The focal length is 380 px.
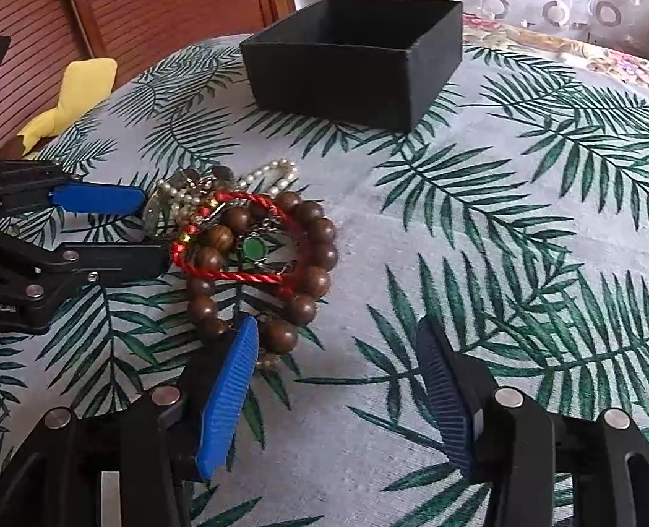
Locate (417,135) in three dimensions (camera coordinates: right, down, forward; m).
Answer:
(0.057, -0.078, 0.219)

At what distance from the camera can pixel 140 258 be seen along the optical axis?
6.37 inches

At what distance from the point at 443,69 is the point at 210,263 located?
0.205 metres

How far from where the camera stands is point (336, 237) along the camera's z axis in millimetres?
179

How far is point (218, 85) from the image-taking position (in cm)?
32.6

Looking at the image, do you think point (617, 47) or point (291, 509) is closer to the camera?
point (291, 509)

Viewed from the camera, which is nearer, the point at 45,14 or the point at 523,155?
the point at 523,155

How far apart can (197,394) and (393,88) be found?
188 mm

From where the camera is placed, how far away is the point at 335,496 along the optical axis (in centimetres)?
10.9

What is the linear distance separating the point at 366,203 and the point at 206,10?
1147mm

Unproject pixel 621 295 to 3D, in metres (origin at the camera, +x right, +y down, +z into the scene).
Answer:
(0.128, 0.017, 0.128)

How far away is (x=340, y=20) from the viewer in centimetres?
29.3

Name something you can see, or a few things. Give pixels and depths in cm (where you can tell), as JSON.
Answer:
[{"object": "red cord bracelet", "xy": [240, 276]}, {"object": "yellow cloth", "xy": [73, 90], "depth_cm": 51.4}, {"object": "round table", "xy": [587, 245], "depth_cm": 14.8}, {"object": "black open box", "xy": [358, 72], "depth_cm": 20.3}, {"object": "brown wooden bead bracelet", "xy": [321, 239]}]

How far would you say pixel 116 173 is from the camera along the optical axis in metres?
0.257

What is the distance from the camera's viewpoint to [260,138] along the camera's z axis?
247 millimetres

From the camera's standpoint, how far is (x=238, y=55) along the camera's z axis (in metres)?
0.373

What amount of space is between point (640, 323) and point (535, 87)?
0.673 ft

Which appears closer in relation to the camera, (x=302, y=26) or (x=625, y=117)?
(x=625, y=117)
